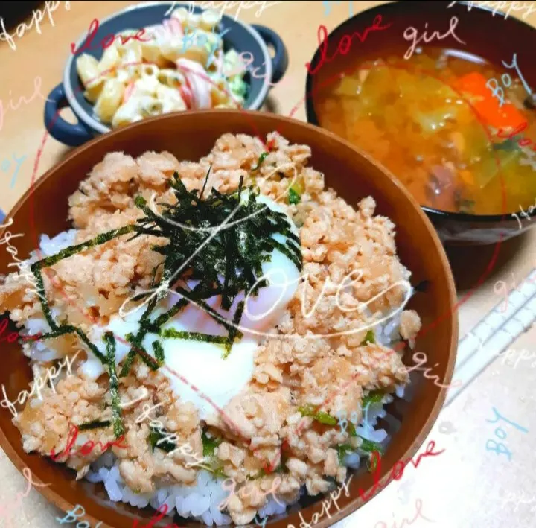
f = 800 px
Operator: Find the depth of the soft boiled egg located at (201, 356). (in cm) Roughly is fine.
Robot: approximately 29 centimetres
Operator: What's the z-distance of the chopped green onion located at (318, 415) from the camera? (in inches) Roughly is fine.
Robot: approximately 11 inches
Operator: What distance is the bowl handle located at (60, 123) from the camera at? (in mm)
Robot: approximately 369 millimetres
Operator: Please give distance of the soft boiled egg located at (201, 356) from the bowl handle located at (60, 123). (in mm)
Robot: approximately 144 millimetres
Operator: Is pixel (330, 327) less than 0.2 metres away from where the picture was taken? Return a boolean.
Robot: false
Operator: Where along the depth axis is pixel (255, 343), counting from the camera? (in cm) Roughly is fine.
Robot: approximately 30 centimetres
